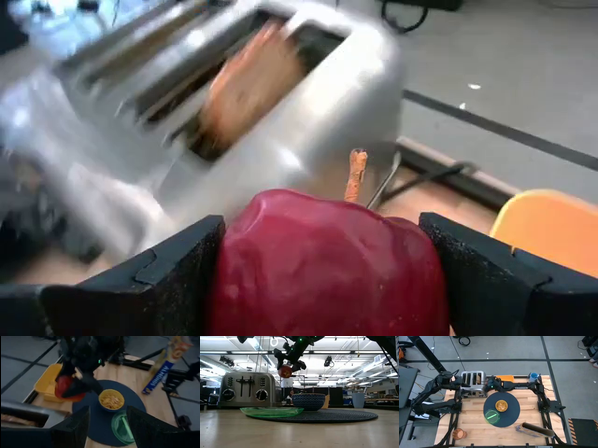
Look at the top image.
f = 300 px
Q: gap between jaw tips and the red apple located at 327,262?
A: 0.034 metres.
